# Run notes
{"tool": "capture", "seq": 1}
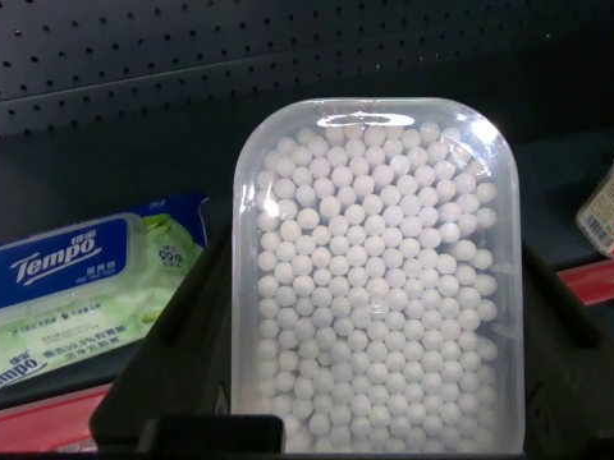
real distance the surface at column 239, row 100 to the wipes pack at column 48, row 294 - 28.9 cm
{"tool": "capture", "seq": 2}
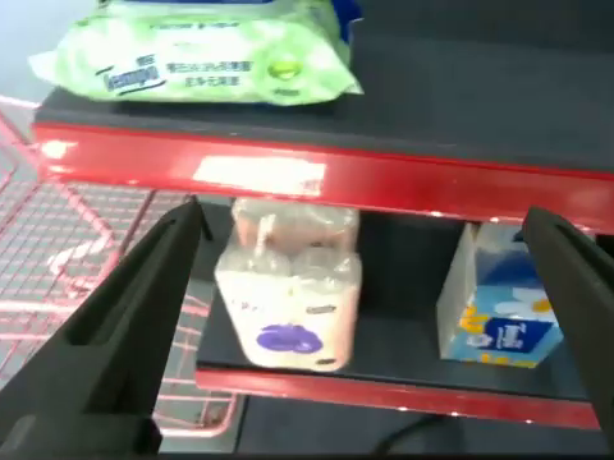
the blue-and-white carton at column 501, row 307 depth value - 46.8 cm
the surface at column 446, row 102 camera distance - 29.2 cm
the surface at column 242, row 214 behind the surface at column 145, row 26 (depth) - 26.2 cm
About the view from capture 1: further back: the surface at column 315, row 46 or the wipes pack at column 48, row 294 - The surface at column 315, row 46
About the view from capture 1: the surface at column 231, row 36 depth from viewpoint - 43.5 cm
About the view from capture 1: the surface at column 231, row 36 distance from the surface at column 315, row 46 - 8.9 cm
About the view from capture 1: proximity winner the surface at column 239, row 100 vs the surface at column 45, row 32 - The surface at column 45, row 32
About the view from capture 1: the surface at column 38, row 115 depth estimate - 45.9 cm
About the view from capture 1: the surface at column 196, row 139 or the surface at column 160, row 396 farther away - The surface at column 196, row 139
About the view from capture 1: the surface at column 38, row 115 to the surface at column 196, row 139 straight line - 16.5 cm
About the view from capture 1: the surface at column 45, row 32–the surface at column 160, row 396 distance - 43.8 cm
